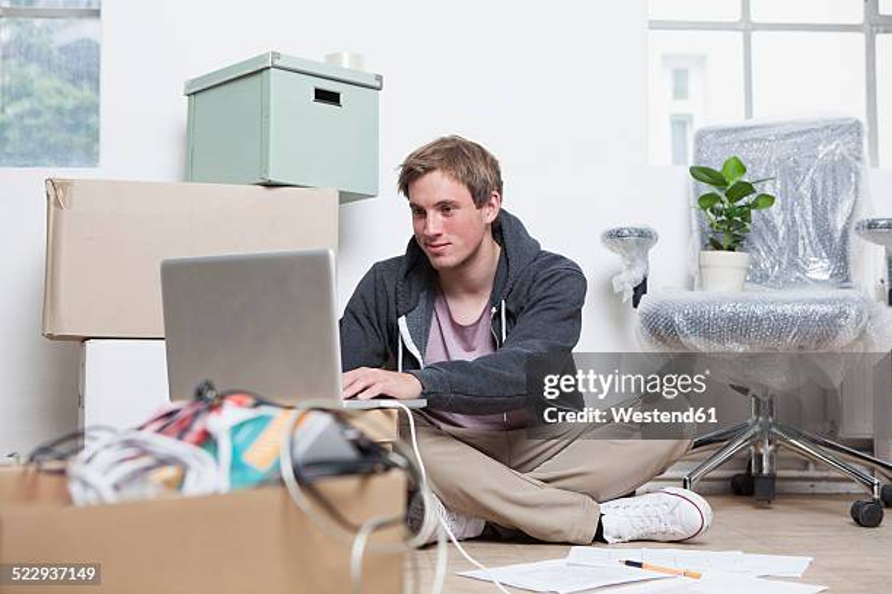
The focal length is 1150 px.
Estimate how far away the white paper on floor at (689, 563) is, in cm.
184.0
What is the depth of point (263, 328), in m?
1.232
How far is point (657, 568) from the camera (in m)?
1.709
